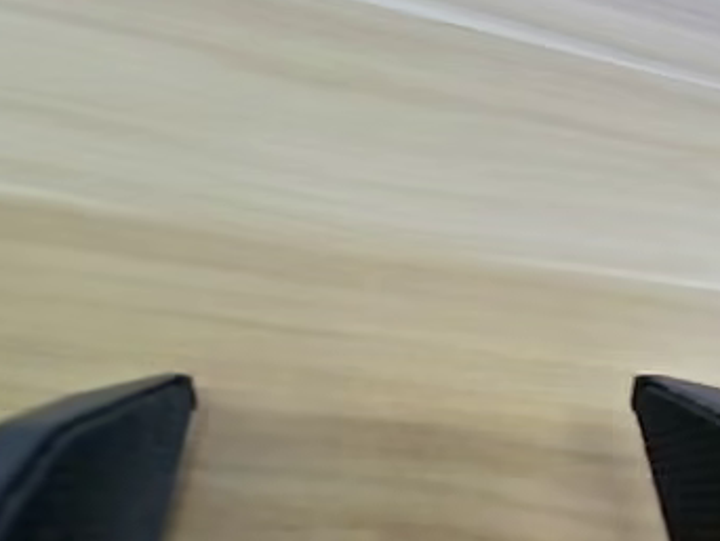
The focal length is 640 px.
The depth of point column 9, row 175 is 12 centimetres.
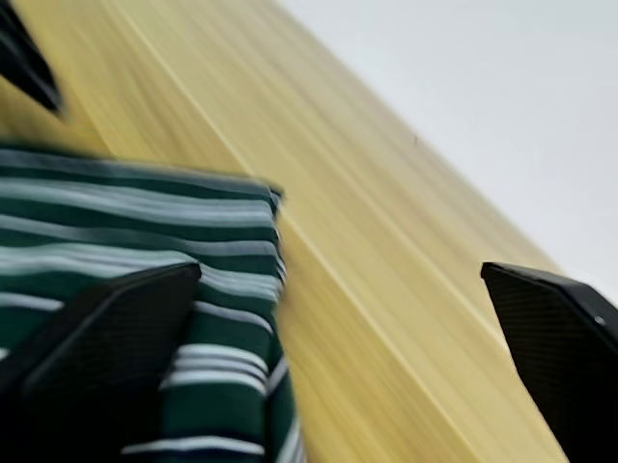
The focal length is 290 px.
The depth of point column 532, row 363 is 7 centimetres.
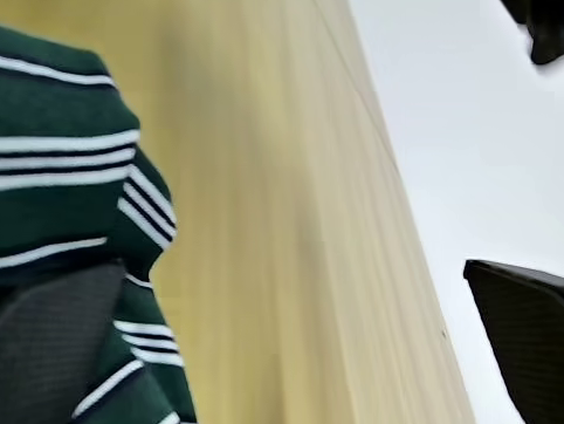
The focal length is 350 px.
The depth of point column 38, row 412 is 6 centimetres.
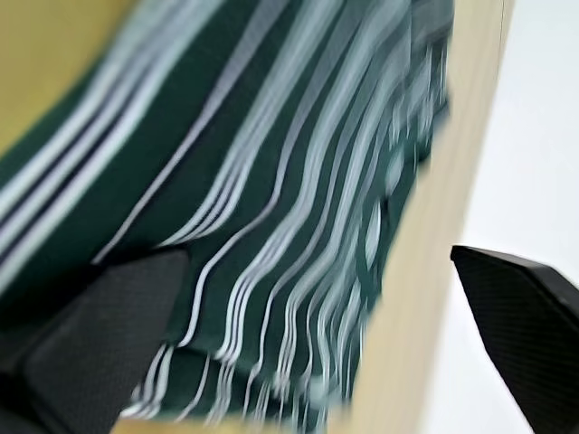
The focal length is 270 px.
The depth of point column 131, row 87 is 7 centimetres.
